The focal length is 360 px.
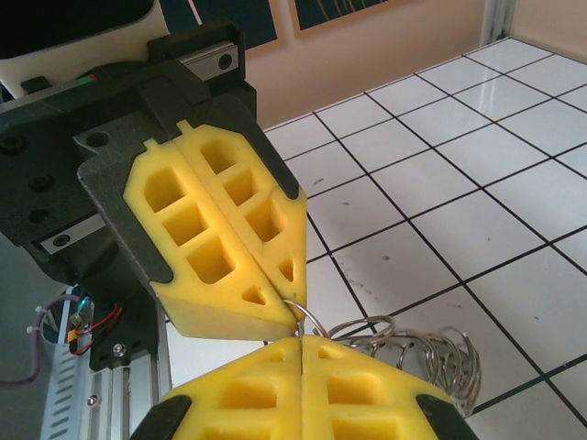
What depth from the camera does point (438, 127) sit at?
531mm

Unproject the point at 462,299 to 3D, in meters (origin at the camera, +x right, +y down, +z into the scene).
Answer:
(0.161, 0.072, 0.343)

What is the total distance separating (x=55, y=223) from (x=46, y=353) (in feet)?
1.225

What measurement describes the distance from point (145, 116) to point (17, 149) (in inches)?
1.34

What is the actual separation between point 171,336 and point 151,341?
0.064ft

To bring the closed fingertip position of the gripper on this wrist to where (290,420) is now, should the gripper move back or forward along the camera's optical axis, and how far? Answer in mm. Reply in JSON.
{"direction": "back", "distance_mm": 36}

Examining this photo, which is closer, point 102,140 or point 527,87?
point 102,140

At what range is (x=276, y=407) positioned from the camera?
6.0 centimetres

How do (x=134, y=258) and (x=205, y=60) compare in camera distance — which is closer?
(x=134, y=258)

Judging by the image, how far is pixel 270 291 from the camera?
9.7cm

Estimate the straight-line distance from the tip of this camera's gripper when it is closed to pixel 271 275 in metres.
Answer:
0.022

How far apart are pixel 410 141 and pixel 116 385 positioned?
0.474 meters

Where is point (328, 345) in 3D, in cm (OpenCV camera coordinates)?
(0.8, 2.8, 8.3)

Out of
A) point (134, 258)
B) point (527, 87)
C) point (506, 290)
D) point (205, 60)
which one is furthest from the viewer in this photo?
point (527, 87)

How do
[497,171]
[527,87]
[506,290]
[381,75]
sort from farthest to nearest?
1. [381,75]
2. [527,87]
3. [497,171]
4. [506,290]

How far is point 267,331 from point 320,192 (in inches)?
15.71

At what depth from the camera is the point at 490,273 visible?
0.354 metres

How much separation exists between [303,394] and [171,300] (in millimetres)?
43

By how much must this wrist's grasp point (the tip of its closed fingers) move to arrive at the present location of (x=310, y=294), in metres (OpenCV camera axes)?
(0.016, 0.041, 0.290)

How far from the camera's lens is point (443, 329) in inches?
12.86

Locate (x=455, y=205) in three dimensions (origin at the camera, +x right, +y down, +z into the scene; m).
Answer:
(0.190, -0.021, 0.423)

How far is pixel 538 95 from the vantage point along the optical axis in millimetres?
532

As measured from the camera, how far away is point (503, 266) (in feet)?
1.169

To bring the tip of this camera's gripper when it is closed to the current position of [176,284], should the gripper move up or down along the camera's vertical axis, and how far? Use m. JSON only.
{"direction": "up", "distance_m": 0.019}

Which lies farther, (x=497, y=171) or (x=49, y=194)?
(x=497, y=171)

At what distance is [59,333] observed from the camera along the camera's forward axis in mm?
422

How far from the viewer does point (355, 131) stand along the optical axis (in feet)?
1.874
